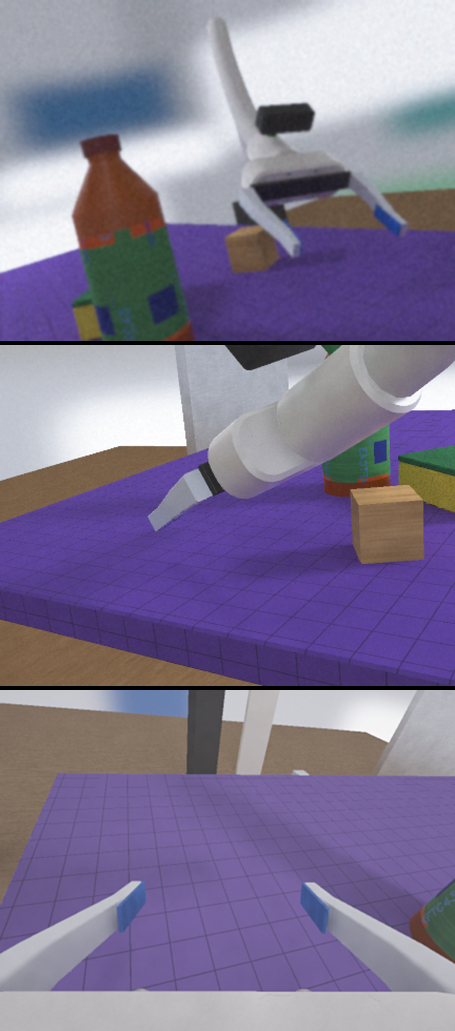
From where the picture was taken, pixel column 239, row 926 is about 18 cm away.
From where the picture was taken, pixel column 45, row 916 is about 17 cm away.
From where the picture was taken, pixel column 57, row 893 is about 18 cm away.
From where the picture was taken, pixel column 21, row 830 is about 147 cm away.
From where the picture was taken, pixel column 264, row 893 is about 21 cm away.
From where the picture was taken, pixel column 366, row 913 is about 21 cm away.
Measured point to point, pixel column 45, row 916 and pixel column 264, row 893 are 16 cm apart.
